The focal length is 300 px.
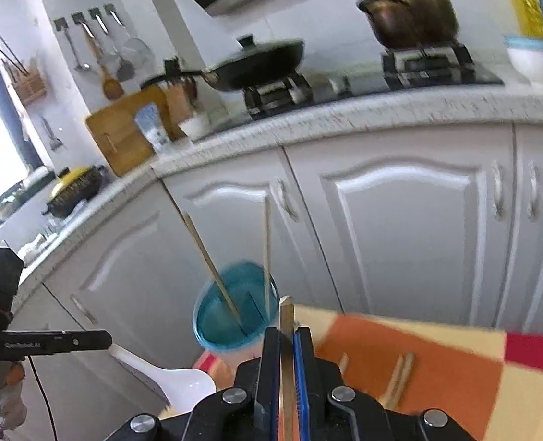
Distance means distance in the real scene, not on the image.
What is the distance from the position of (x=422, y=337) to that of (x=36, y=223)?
52.06 inches

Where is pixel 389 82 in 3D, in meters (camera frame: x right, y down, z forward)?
(0.246, -0.304, 0.553)

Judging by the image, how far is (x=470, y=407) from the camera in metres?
0.227

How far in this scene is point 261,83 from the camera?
775 millimetres

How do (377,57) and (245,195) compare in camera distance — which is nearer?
(245,195)

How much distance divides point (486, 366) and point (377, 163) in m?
0.385

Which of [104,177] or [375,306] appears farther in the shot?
[104,177]

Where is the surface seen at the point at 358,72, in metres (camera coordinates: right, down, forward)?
(0.291, -0.521, 0.901)

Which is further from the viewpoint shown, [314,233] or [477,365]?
[314,233]

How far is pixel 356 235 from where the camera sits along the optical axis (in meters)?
0.635

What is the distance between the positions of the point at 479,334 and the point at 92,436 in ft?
3.228

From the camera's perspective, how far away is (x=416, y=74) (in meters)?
0.562

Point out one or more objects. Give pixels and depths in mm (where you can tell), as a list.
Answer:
- white plastic spoon (168, 377)
- checked cloth-covered table (445, 352): 301 mm

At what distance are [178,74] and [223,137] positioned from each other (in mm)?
240

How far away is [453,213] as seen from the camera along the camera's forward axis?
1.581 ft

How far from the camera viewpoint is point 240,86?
773 mm

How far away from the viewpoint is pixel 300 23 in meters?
0.901

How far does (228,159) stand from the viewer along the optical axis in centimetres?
67.9
